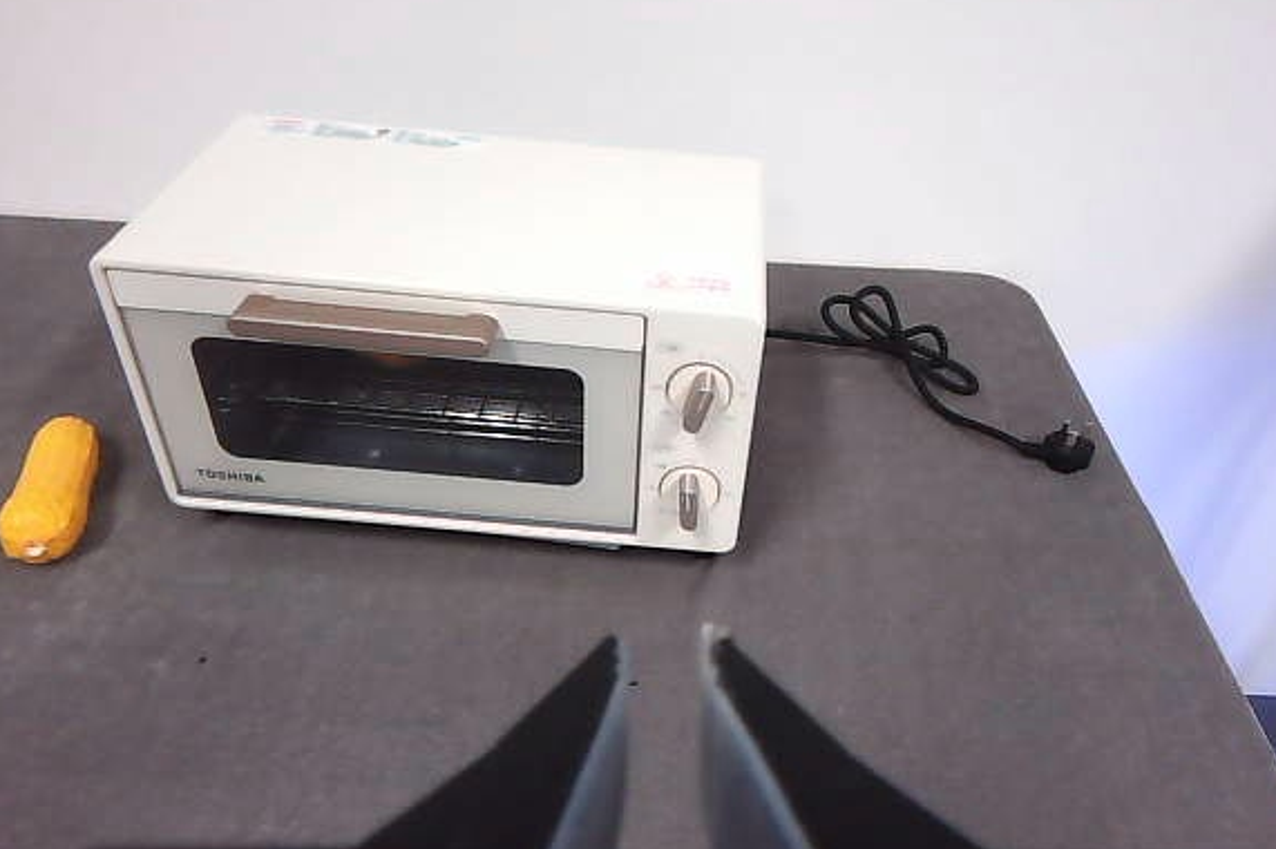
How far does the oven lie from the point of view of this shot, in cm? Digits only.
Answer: 52.5
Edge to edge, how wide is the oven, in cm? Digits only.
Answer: 35.8
